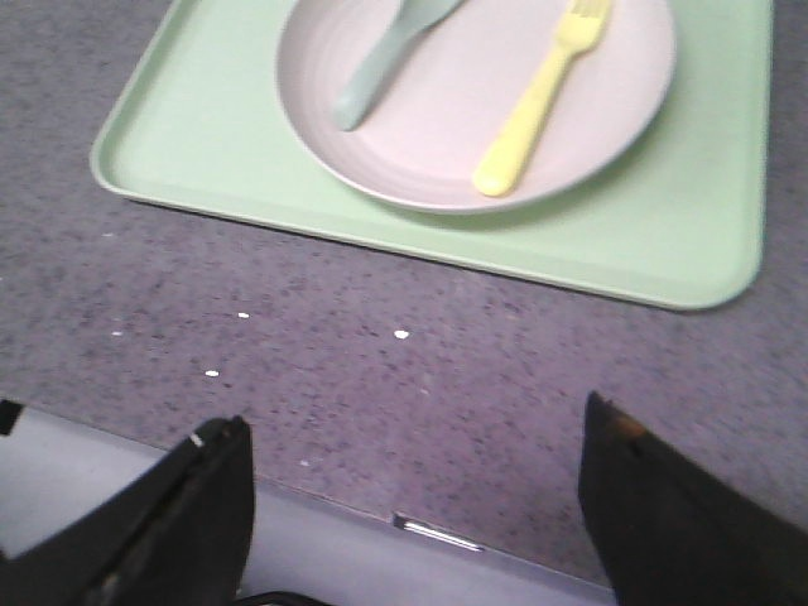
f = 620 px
- Image vertical correction to aim the jaws at the small pale-yellow plastic fork near column 578, row 32: up
- Image vertical correction to aim the jaws at the grey-green plastic spoon near column 362, row 97: up
- sideways offset of the grey-green plastic spoon near column 362, row 97 from fingertips: left by 2.8 cm
- lateral correction for the small pale-yellow plastic fork near column 578, row 32: right by 10.2 cm
